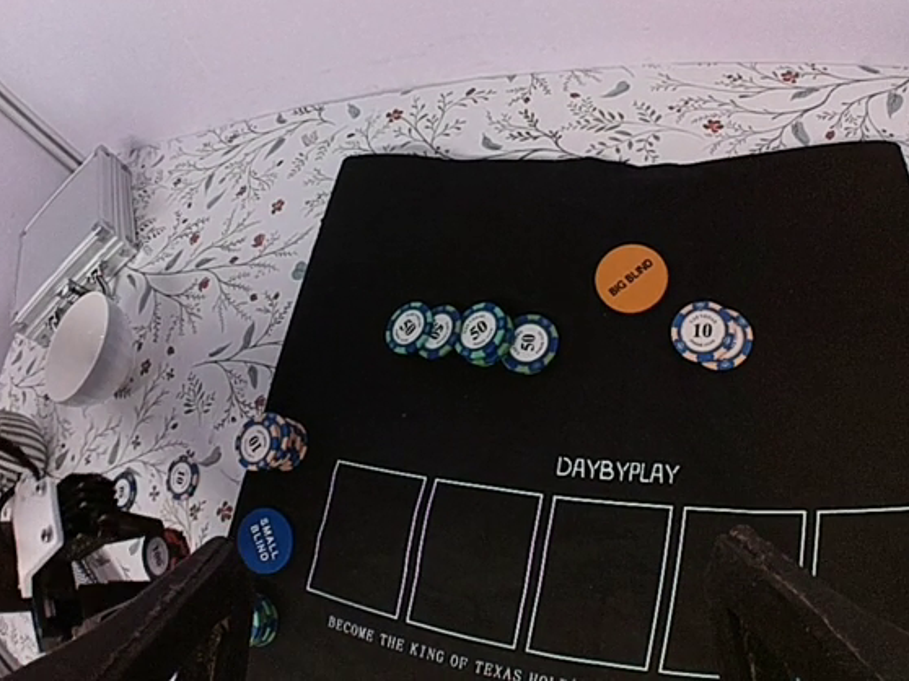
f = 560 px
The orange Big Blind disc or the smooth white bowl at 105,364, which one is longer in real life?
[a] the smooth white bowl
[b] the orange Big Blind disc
a

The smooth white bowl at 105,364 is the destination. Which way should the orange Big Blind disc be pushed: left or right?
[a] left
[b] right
a

